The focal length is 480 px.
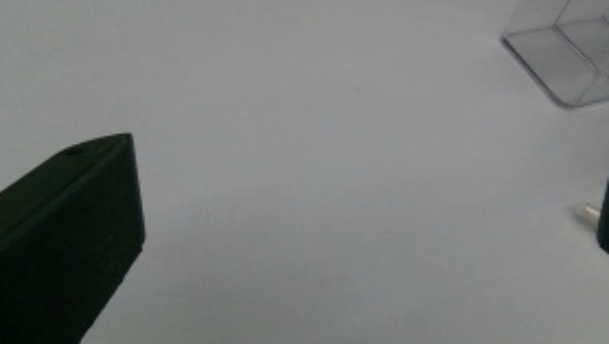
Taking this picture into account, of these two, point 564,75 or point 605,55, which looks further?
point 564,75

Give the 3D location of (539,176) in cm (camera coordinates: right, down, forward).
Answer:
(10.5, 0.2, 20.4)

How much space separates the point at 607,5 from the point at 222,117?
0.173 meters

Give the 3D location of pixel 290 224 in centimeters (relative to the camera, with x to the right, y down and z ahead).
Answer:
(-0.5, 1.9, 17.8)

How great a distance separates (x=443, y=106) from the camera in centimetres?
22.3

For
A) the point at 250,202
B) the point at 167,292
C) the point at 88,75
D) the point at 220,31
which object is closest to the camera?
the point at 167,292

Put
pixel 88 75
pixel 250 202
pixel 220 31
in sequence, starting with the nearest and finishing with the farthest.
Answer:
pixel 250 202 < pixel 88 75 < pixel 220 31

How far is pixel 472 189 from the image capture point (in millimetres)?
196

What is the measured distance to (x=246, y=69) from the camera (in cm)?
22.1

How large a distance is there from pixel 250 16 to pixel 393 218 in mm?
130

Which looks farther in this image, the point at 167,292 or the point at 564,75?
the point at 564,75

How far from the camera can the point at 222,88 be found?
213mm

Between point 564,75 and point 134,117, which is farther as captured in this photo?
point 564,75

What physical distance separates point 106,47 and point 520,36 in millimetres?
207

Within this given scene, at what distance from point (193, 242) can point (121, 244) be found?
8.6cm

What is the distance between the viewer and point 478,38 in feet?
0.843

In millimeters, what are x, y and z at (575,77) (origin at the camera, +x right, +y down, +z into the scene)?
(131, -46, 218)

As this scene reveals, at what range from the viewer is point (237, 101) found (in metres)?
0.210

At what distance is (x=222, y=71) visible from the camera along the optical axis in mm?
219

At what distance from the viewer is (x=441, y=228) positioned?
0.184 metres

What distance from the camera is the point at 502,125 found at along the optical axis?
0.219 m

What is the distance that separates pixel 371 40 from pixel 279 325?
0.153m

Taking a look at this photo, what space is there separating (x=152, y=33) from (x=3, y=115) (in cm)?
7.2
